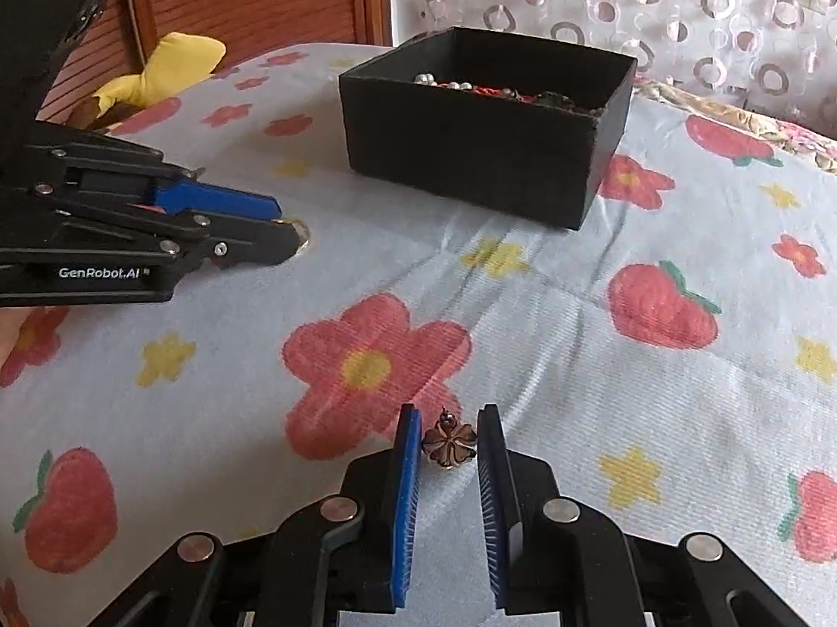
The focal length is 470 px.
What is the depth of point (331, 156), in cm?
25.9
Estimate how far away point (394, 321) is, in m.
0.17
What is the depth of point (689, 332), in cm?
16.3
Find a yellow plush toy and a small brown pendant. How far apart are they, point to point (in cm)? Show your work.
Yellow plush toy: at (184, 59), depth ≈ 56.6 cm
Small brown pendant: at (449, 442), depth ≈ 12.9 cm
Difference in the image plane ≈ 59.0 cm
Depth difference = 56.6 − 12.9 = 43.7 cm
Distance = √(difference in the image plane² + depth difference²) = √(59.0² + 43.7²) = 73.4 cm
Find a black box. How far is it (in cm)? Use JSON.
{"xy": [508, 155], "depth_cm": 19.3}
